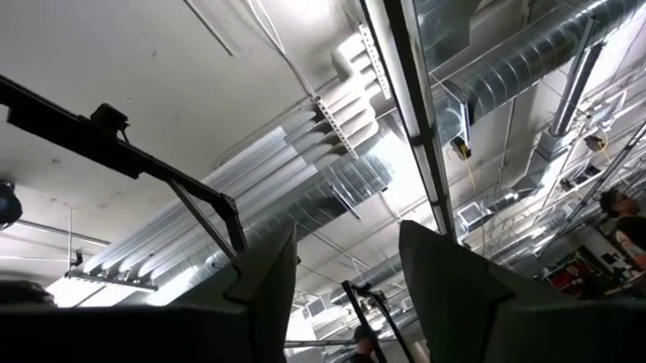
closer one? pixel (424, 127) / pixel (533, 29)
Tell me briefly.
Measured from the camera, the closer of pixel (424, 127) and pixel (533, 29) is pixel (424, 127).
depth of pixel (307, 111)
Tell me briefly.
Measured from the camera, pixel (307, 111) is 2.15m away.
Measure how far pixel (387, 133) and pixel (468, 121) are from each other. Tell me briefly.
Measured in 3D, the distance from pixel (387, 133) to pixel (468, 121) is 0.74m.
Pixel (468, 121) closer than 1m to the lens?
No
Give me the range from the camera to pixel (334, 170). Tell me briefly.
Looking through the camera, pixel (334, 170) is about 2.85m away.
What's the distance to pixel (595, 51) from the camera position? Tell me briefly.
From the lens, pixel (595, 51) is about 3.05m away.
